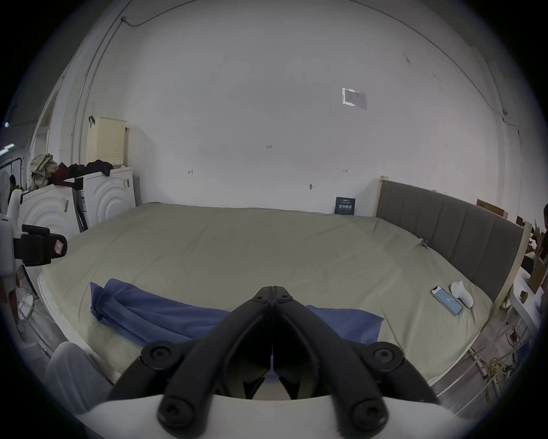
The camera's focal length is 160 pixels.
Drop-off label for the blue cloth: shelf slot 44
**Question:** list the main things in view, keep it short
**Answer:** bed, headboard, blue cloth, phone, white appliances, clothes pile, gripper

**Question:** If I'm looking through this camera, how far away is the point seen at (165, 315)?
**Answer:** Around 10.1 in.

**Question:** the spot at pixel (230, 151) vs the spot at pixel (191, 326), which is further away
**Answer:** The spot at pixel (230, 151).

**Question:** Can you estimate how far the spot at pixel (333, 273) is from the spot at pixel (191, 326)?
**Answer:** Around 16.8 in.

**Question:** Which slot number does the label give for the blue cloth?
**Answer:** The label gives shelf slot 44.

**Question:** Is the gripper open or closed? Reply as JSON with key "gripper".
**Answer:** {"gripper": "closed"}

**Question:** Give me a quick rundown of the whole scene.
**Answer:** A large bed with a pale green sheet sits against a plain white wall, with a grey padded headboard on the right. A crumpled blue cloth lies along the near side, and a phone and a white object rest near the headboard. White appliances with clothes piled on top stand off to the left.

**Question:** How far away from the viewer does the spot at pixel (405, 165) sit?
**Answer:** Around 44.1 in.

